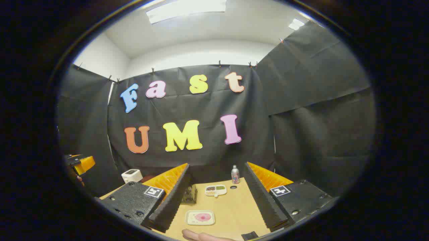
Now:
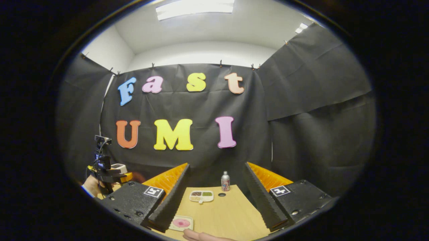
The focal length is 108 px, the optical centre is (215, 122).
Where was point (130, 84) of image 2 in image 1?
[133, 91]
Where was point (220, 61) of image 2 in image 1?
[219, 62]
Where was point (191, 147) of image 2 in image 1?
[200, 146]
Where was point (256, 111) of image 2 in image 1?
[257, 108]
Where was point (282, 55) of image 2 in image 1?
[278, 53]
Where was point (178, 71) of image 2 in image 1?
[179, 74]
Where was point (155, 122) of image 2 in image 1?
[164, 126]
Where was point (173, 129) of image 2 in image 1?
[181, 131]
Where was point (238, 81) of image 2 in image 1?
[238, 80]
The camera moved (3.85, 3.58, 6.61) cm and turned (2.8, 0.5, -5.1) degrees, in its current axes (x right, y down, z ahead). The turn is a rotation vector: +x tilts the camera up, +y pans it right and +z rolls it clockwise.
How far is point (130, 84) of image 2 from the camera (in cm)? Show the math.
Same point in image 1: (133, 91)
Lens distortion: too large to triangulate
Depth by eye ≈ 77.0 cm
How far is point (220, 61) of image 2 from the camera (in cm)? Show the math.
Same point in image 1: (219, 62)
Lens distortion: too large to triangulate
Depth by eye ≈ 96.7 cm
